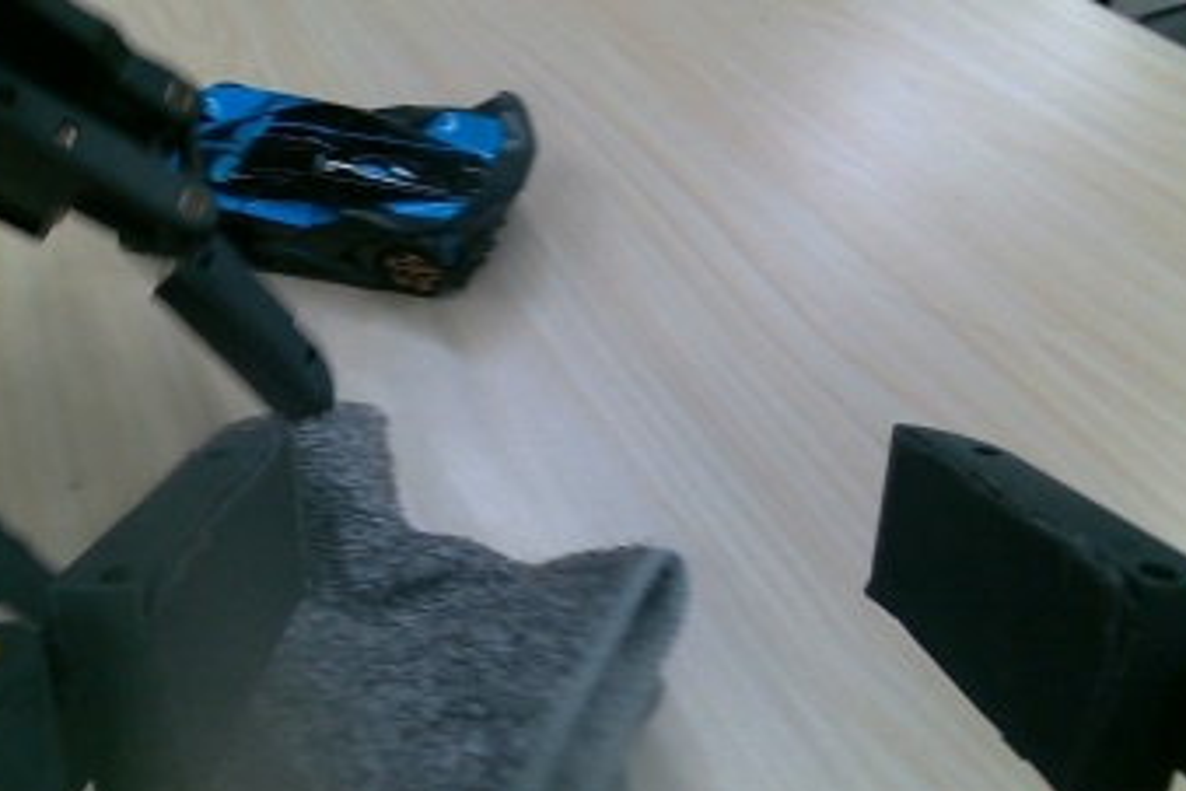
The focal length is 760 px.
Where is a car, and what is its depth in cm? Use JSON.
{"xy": [365, 197], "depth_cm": 23.7}
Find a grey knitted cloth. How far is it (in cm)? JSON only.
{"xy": [456, 691], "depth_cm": 11.3}
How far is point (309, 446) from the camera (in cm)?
18.4
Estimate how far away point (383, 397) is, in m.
0.230
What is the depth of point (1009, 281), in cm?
24.8
